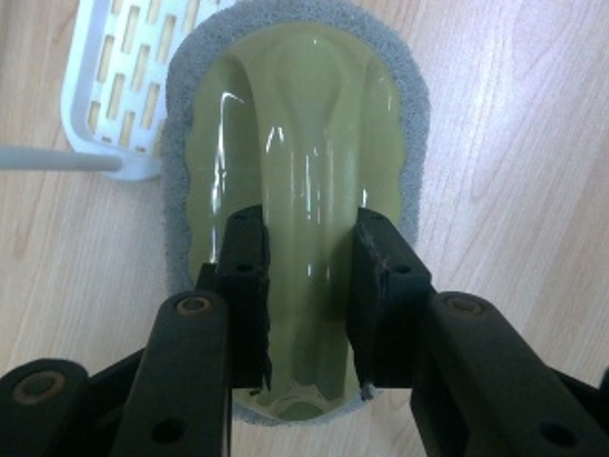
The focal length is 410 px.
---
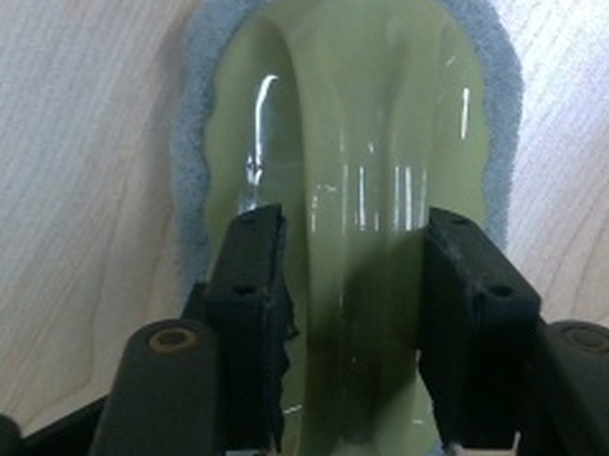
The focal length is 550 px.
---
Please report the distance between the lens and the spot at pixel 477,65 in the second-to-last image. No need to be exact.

0.20 metres

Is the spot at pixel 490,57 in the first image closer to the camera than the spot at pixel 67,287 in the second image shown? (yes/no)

no

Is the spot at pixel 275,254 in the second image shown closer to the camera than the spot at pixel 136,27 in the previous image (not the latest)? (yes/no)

yes

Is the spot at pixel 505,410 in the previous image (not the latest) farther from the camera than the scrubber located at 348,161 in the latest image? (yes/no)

no

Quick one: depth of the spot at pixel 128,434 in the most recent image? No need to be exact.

0.06 metres

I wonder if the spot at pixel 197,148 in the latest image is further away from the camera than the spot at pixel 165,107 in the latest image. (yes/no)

no

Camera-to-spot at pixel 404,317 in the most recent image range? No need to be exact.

0.10 metres

